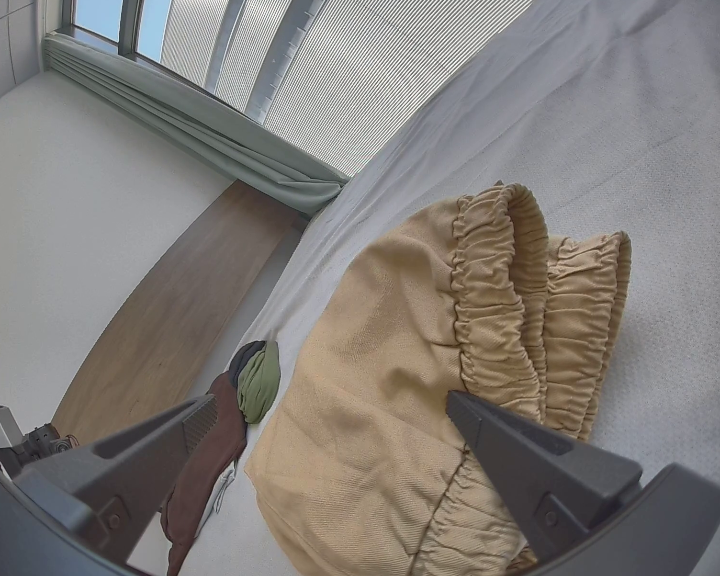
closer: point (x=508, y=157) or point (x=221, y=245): point (x=508, y=157)
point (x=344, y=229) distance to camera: 55.2 centimeters
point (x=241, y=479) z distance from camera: 26.9 centimeters
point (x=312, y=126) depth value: 95.3 centimeters
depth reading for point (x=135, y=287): 73.9 centimeters
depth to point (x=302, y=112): 91.0 centimeters
